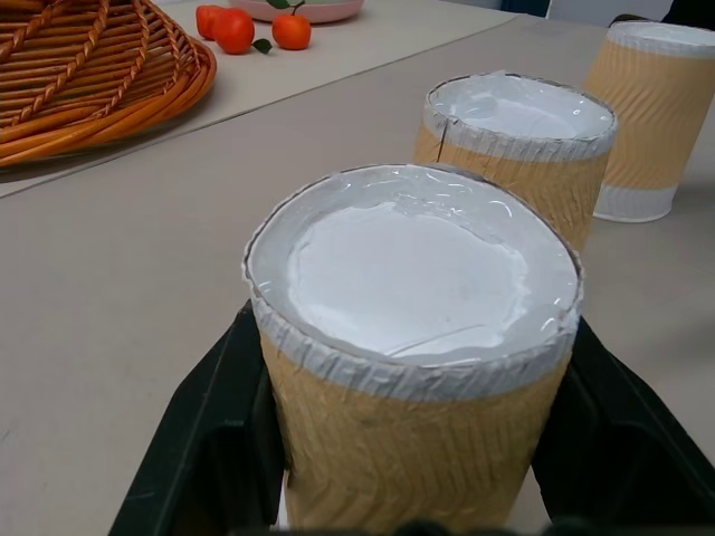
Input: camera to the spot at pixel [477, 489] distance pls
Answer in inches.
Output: 2.5 inches.
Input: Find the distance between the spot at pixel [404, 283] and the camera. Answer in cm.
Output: 6.5 centimeters.
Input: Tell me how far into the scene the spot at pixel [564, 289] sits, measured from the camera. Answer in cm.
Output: 6.4 centimeters.
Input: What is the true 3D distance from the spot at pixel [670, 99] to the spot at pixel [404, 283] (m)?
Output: 0.205 meters.
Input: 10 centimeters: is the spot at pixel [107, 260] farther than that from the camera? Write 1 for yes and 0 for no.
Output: 1
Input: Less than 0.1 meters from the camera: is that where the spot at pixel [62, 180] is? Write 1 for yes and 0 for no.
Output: 0
